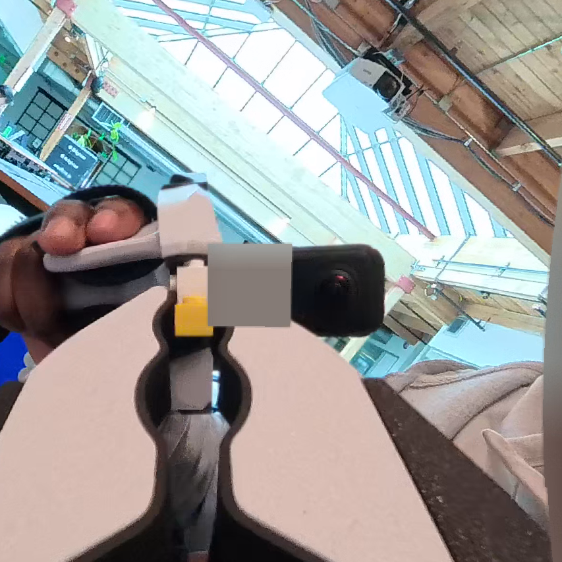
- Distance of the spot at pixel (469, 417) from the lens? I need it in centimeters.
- 30.7cm.
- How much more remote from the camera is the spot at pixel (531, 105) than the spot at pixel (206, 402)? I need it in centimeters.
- 432.8cm.
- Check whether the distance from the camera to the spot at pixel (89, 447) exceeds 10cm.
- No.
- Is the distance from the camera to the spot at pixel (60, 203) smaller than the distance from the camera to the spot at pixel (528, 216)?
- Yes.
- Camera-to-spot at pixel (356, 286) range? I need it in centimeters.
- 26.0cm.
